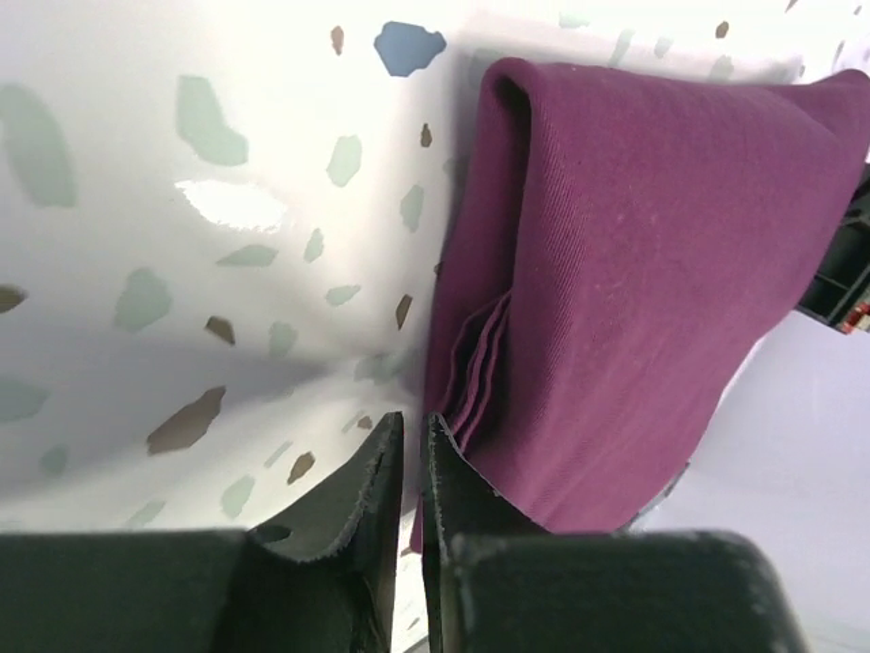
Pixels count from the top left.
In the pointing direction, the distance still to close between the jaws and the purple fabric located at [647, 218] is 3.3 cm.
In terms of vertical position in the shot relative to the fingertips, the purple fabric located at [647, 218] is further up.
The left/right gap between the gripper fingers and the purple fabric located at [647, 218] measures 6.2 cm right.
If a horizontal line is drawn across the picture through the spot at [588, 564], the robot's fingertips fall above it.
